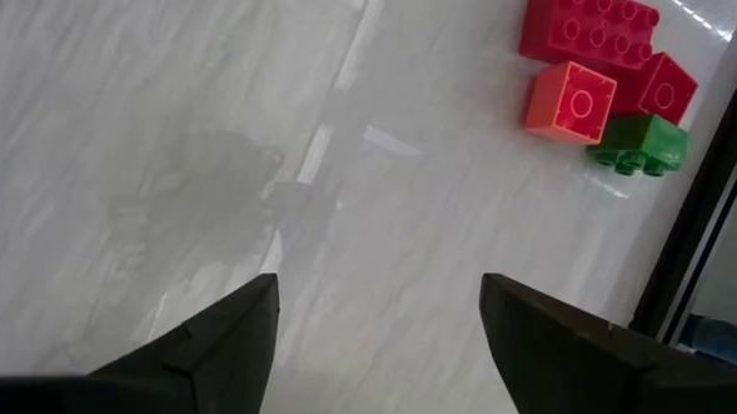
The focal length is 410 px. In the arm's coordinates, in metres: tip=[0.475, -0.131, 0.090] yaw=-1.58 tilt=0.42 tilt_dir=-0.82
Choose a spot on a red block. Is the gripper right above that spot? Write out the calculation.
Red block: pixel (593, 33)
Where the gripper would land: (297, 252)
Error right in the picture: about 0.141 m
Error up in the picture: about 0.107 m
Picture right, in the arm's axes = (cos(yaw), sin(yaw)) = (cos(-1.58), sin(-1.58)) = (-0.009, -1.000)
Picture up, in the arm's axes = (-sin(yaw), cos(yaw)) = (1.000, -0.009)
Move = error right * picture right + error up * picture up = 0.141 * (-0.009, -1.000) + 0.107 * (1.000, -0.009) = (0.106, -0.142) m
New position = tip + move = (0.475, -0.131) + (0.106, -0.142) = (0.581, -0.273) m
Length of the move = sqrt(0.106^2 + (-0.142)^2) = 0.177 m
Lined up (within 0.02 m)? 0.177 >= 0.02, so no
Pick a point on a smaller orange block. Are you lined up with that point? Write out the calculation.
Smaller orange block: pixel (574, 91)
Where the gripper would land: (297, 252)
Error right in the picture: about 0.132 m
Error up in the picture: about 0.078 m
Picture right, in the arm's axes = (cos(yaw), sin(yaw)) = (cos(-1.58), sin(-1.58)) = (-0.009, -1.000)
Picture up, in the arm's axes = (-sin(yaw), cos(yaw)) = (1.000, -0.009)
Move = error right * picture right + error up * picture up = 0.132 * (-0.009, -1.000) + 0.078 * (1.000, -0.009) = (0.077, -0.133) m
New position = tip + move = (0.475, -0.131) + (0.077, -0.133) = (0.552, -0.264) m
Length of the move = sqrt(0.077^2 + (-0.133)^2) = 0.154 m
Lined up (within 0.02 m)? 0.154 >= 0.02, so no
